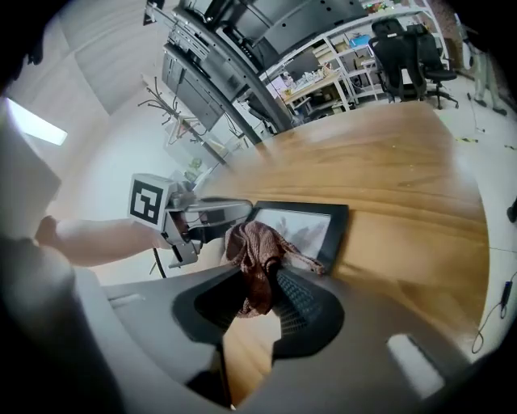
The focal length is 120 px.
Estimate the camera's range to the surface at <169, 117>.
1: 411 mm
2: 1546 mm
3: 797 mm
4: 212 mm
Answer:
3
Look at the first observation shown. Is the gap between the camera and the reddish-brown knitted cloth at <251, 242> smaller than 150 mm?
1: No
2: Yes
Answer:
2
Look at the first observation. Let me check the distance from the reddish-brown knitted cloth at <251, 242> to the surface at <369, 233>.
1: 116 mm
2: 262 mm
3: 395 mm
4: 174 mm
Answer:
1
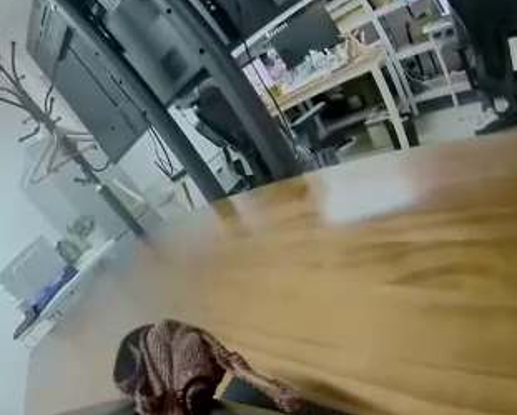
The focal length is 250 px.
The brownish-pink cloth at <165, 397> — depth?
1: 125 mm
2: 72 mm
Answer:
2
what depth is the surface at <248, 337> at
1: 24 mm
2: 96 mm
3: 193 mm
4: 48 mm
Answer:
3
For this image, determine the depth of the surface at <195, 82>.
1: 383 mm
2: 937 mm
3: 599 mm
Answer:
3
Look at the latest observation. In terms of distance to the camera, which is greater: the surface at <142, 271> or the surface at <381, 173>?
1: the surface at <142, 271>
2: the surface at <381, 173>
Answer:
1
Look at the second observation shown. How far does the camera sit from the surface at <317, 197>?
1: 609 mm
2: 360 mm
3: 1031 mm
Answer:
2
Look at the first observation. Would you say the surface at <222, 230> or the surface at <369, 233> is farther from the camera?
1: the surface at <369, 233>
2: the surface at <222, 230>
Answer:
2
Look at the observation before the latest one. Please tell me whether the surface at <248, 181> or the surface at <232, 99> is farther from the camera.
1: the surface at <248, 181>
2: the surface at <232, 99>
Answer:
2
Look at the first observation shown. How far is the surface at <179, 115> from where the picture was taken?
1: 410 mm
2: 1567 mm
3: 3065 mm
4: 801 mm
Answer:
4
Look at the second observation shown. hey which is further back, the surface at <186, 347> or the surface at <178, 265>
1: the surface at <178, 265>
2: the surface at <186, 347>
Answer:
1
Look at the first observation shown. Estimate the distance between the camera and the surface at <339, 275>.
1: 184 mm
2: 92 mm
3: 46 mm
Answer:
2
